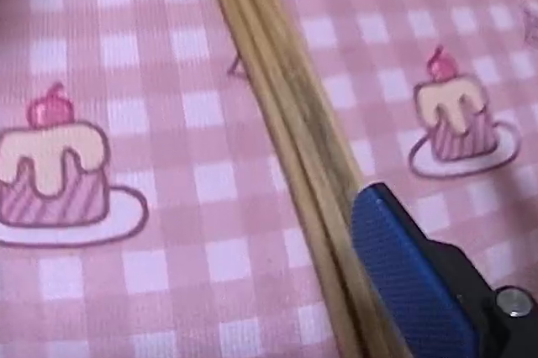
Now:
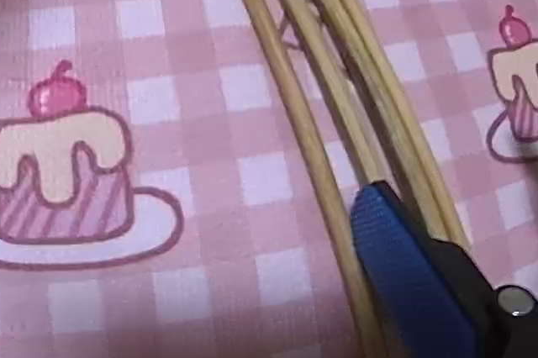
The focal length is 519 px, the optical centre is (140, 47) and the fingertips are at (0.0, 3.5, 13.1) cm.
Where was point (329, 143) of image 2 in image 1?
[268, 156]
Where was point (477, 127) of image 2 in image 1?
[400, 148]
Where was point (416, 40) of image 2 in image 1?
[350, 74]
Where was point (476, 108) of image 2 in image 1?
[400, 132]
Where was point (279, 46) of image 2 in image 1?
[232, 76]
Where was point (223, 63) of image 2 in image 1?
[185, 88]
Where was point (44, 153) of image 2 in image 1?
[39, 155]
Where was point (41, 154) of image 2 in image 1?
[37, 156]
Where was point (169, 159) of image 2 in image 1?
[139, 163]
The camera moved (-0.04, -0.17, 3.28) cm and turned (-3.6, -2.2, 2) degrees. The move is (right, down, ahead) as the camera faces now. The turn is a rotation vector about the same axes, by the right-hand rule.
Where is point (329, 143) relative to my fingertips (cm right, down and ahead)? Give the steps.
In image 1: (268, 156)
Lens distortion: too large to triangulate
Depth by eye ~ 12.3 cm
Right of the camera ~ 4.7 cm
Down from the camera ~ 2.4 cm
From the fingertips = (right, down, depth) - fingertips = (4.7, 2.4, 12.3) - (0.0, 3.5, 13.1) = (4.7, -1.1, -0.8) cm
Would the fingertips close on that exact spot? maybe
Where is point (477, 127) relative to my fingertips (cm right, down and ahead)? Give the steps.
In image 1: (400, 148)
Lens distortion: too large to triangulate
Depth by eye ~ 12.4 cm
Right of the camera ~ 9.6 cm
Down from the camera ~ 2.3 cm
From the fingertips = (right, down, depth) - fingertips = (9.6, 2.3, 12.4) - (0.0, 3.5, 13.1) = (9.6, -1.2, -0.7) cm
Would the fingertips close on that exact spot? no
